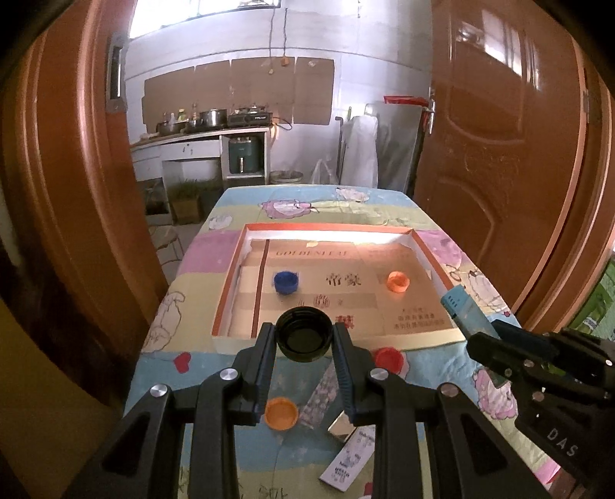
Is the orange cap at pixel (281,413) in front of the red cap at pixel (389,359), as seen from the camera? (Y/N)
Y
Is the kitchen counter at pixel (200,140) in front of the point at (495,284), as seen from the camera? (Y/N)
N
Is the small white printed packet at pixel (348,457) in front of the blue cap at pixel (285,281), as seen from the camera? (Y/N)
Y
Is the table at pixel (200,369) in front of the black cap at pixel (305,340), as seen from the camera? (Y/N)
N
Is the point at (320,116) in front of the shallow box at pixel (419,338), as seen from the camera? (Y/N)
N
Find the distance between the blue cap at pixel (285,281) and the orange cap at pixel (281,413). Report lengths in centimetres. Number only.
15.9
